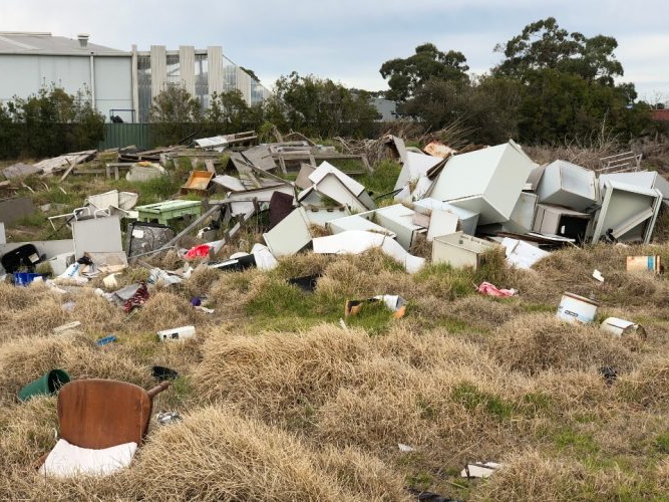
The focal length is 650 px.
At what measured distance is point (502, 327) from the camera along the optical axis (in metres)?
5.82

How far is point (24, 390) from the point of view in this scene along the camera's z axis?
442cm

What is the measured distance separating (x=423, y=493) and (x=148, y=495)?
52.6 inches

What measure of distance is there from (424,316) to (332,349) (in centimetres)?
184

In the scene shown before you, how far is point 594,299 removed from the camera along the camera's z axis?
7203 millimetres

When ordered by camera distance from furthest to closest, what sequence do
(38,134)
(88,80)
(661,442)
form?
(88,80) → (38,134) → (661,442)

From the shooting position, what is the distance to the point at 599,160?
14.3 meters

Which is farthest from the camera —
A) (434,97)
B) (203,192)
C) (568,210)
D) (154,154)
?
(434,97)

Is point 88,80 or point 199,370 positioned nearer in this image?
point 199,370

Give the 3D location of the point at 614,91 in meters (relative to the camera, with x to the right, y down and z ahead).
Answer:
(13.34, -7.58, 31.52)

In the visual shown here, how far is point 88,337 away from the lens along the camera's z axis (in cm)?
580

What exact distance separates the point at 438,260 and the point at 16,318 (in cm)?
470

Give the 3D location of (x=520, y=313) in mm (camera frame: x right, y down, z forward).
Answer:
(1811, 613, 6432)

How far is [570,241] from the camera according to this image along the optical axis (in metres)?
9.02

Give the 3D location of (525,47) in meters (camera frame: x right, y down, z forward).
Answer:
(13.42, -14.31, 46.40)

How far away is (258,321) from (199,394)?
211cm

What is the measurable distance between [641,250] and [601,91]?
23022 millimetres

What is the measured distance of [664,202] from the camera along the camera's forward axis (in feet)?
32.6

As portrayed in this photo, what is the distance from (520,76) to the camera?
3221 cm

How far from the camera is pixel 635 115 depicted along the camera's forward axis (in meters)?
29.0

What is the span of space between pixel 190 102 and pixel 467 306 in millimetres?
18235

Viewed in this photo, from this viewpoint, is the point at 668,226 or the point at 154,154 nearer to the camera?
the point at 668,226

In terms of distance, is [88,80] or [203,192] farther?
[88,80]
